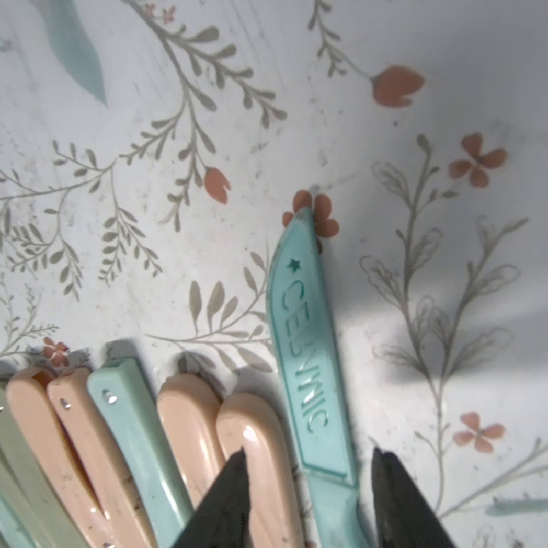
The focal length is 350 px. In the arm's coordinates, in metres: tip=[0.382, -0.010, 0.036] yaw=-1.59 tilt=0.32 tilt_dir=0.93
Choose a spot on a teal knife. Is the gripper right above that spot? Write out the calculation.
Teal knife: at (308, 356)
Where the gripper would land: (335, 420)
Error right in the image ≈ -0.009 m
Error up in the image ≈ 0.021 m
Image right, in the arm's axes = (cos(yaw), sin(yaw)) = (cos(-1.59), sin(-1.59)) = (-0.019, -1.000)
Image up, in the arm's axes = (-sin(yaw), cos(yaw)) = (1.000, -0.019)
Move = error right · image right + error up · image up = -0.009 · (-0.019, -1.000) + 0.021 · (1.000, -0.019) = (0.021, 0.009) m
Target = tip + move = (0.382, -0.010) + (0.021, 0.009) = (0.403, -0.001) m
Distance to move = √(0.021² + 0.009²) = 0.023 m
Lined up (within 0.02 m)? 0.023 ≥ 0.02, so no
